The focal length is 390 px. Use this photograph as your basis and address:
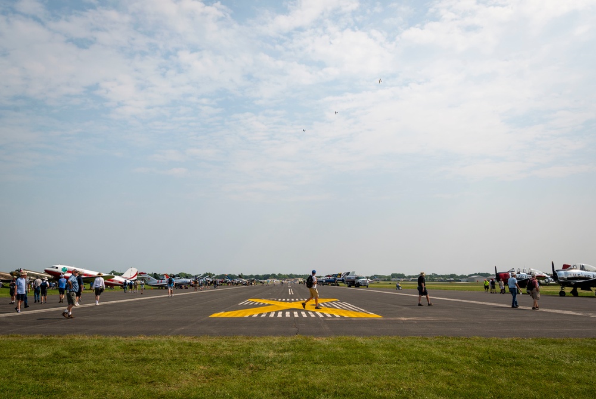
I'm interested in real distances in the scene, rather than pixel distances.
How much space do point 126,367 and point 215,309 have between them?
16.5 m

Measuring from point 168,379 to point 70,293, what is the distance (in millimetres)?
13940

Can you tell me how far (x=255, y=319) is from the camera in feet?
59.2

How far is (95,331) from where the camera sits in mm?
13969

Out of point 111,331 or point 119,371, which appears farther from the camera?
point 111,331

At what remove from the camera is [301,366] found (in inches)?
339

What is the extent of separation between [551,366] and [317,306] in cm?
1606

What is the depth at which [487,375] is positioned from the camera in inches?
317

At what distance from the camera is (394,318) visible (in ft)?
59.5

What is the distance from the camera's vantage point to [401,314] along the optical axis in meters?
20.7

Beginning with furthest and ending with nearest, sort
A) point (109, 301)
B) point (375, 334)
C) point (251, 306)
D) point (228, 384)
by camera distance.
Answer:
point (109, 301)
point (251, 306)
point (375, 334)
point (228, 384)

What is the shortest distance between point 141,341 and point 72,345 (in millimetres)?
1721

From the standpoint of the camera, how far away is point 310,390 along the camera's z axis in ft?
23.7

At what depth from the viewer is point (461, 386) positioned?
7414 mm

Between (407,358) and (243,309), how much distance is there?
16102 millimetres

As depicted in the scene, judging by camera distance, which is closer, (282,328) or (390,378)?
(390,378)

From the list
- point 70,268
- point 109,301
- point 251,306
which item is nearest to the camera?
point 251,306

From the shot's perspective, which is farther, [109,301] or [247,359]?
[109,301]

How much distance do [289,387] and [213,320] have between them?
11.1m

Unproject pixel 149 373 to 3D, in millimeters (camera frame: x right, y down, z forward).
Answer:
(-3105, 3649, 8180)

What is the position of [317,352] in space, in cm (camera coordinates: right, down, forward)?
(50, 379, 969)

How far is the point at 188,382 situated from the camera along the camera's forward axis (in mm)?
7691

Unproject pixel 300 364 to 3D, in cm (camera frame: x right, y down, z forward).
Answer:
(6, 370, 874)
